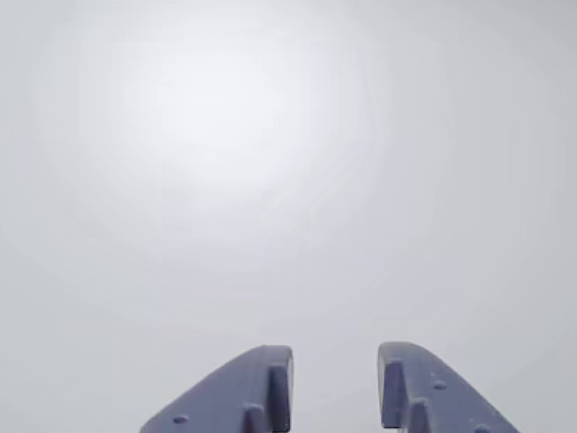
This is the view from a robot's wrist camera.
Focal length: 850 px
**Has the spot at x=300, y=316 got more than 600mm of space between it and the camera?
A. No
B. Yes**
A

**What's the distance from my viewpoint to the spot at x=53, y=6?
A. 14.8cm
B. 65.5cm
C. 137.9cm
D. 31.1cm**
D

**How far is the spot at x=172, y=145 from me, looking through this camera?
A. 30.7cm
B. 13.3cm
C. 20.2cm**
A

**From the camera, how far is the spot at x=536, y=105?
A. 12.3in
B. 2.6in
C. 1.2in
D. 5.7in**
A

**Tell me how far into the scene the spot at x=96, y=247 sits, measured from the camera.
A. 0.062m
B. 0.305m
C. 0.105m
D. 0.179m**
B

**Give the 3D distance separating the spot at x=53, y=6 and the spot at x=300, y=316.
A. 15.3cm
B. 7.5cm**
A

